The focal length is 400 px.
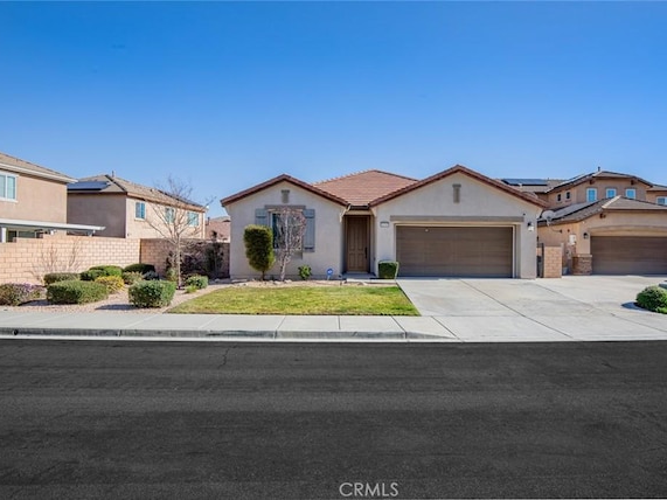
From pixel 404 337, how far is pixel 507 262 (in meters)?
12.5

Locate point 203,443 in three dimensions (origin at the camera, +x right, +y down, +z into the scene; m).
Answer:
(-1.25, 1.88, 3.98)

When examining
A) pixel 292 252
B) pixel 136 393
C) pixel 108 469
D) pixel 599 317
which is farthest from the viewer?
pixel 292 252

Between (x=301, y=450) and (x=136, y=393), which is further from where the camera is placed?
(x=136, y=393)

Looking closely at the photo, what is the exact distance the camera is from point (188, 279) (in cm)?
1509

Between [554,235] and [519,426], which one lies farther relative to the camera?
[554,235]

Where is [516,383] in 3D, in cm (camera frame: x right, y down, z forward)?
(261, 190, 565)

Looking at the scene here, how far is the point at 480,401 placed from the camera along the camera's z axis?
502 centimetres

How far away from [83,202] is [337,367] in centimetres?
2737

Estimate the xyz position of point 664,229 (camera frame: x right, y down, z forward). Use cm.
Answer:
(1843, -114, 2181)

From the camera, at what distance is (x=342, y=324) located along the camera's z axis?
30.8 ft

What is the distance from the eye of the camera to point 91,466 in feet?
11.8

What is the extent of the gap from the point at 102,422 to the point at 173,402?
0.77m

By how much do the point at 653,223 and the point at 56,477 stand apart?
90.0 ft

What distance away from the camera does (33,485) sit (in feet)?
10.9

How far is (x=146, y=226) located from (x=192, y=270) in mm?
12044

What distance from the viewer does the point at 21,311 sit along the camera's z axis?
11.0 m

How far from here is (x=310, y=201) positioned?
1823 cm

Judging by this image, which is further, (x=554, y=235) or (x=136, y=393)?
(x=554, y=235)

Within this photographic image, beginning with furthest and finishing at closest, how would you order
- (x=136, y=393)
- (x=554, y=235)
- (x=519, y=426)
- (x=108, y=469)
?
1. (x=554, y=235)
2. (x=136, y=393)
3. (x=519, y=426)
4. (x=108, y=469)

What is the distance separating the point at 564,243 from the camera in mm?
23301

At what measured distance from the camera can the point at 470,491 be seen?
3157mm

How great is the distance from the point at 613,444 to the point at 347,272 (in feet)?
54.6
